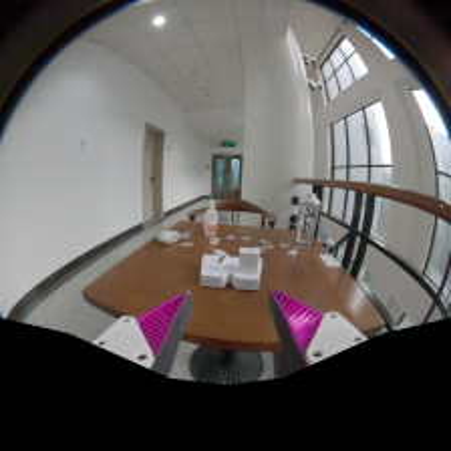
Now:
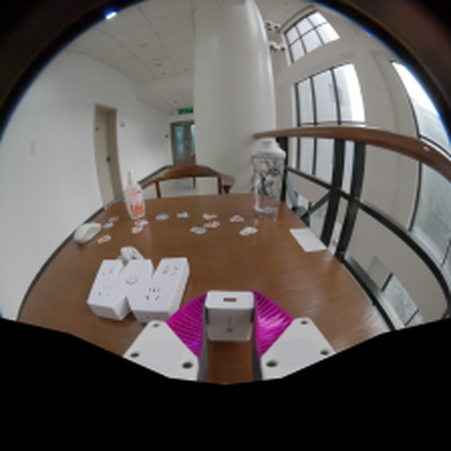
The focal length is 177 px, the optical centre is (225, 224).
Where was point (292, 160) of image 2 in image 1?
[325, 204]
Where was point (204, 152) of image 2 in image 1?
[249, 189]
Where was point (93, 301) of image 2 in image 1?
[206, 273]
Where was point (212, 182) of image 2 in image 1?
[256, 217]
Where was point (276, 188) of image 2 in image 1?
[312, 227]
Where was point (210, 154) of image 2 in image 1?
[255, 191]
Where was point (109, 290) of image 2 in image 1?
[217, 270]
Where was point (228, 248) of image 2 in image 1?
[281, 260]
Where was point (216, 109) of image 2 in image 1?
[264, 153]
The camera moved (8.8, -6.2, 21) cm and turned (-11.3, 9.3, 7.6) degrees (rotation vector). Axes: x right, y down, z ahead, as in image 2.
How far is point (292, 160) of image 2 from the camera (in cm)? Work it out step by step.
Same point in image 1: (325, 204)
Lens distortion: too large to triangulate
Depth ≈ 567.8 cm
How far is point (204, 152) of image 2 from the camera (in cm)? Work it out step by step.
Same point in image 1: (249, 189)
Lens distortion: too large to triangulate
Depth ≈ 149.1 cm
